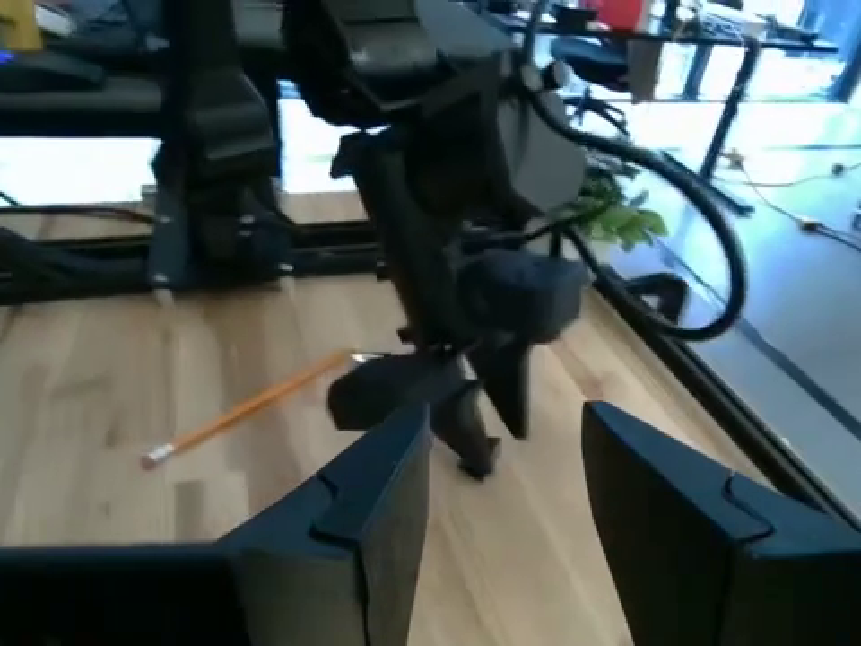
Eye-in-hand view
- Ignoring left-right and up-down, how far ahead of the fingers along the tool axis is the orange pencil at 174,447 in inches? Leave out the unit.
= 9.6
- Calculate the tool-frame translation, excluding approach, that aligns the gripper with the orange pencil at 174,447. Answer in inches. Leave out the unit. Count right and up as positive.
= [-8.1, -6.4]
